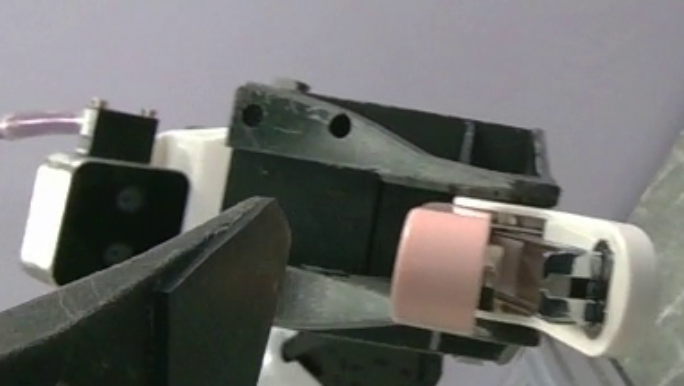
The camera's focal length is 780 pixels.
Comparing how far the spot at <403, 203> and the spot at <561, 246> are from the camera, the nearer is the spot at <561, 246>.
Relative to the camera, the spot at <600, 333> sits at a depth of 0.145 m.
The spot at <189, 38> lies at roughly 0.697 m from the camera.
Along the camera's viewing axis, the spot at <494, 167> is 0.250 m out.
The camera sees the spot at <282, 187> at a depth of 0.256 m.
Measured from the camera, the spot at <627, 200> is 0.750 m away.
